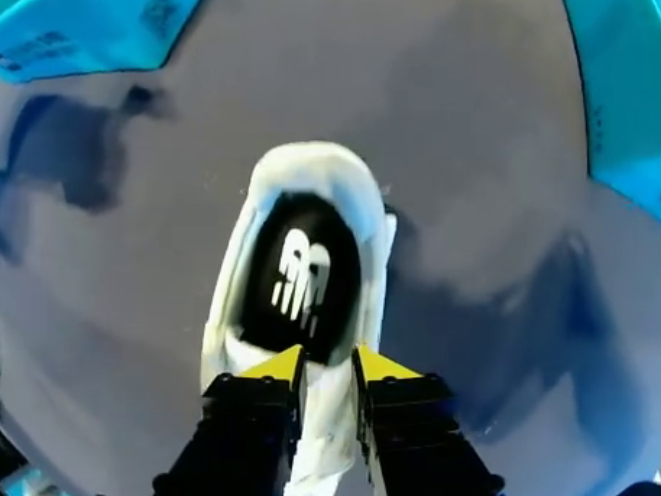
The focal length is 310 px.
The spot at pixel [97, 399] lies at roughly 9 inches from the camera.
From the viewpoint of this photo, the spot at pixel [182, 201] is 8 inches away.
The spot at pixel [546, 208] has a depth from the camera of 8 inches.
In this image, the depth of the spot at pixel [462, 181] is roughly 8 inches.
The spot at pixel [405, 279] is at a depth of 8 inches.
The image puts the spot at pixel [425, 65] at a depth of 8 inches.
